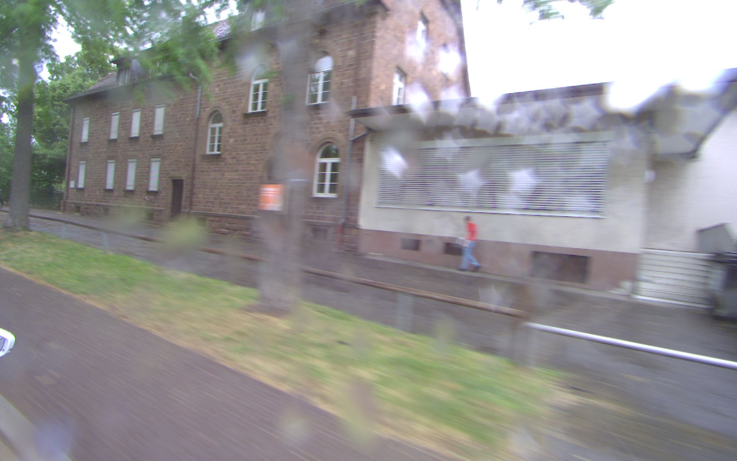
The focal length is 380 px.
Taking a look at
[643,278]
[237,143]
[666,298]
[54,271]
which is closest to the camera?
[54,271]

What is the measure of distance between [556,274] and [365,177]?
7.52m

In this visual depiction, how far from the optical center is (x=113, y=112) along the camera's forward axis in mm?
25696

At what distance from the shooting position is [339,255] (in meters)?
13.5

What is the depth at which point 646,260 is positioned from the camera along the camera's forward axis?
1084 centimetres

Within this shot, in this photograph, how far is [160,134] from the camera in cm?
2243

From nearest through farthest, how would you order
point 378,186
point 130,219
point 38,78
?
point 38,78 < point 378,186 < point 130,219

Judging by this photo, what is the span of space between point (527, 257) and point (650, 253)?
354 centimetres

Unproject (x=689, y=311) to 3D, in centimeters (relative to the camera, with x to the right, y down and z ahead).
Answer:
(729, 156, 866)

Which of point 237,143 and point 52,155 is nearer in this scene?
point 237,143

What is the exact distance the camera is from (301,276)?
4707mm

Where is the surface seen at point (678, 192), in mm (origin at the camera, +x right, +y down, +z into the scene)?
(11130, -1669, 13693)

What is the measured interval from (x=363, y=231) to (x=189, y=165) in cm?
1205

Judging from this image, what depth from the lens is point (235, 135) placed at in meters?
19.1

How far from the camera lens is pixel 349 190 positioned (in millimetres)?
15167

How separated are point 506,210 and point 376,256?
4.92 m

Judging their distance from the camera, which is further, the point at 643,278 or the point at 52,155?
the point at 52,155

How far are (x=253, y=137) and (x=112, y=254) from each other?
35.7 feet

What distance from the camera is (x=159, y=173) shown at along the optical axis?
22578mm

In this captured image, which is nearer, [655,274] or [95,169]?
[655,274]

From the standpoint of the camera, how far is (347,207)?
49.9ft

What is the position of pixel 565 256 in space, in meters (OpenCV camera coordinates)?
(5.75, 0.45, 11.17)

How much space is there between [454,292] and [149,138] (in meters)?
22.3
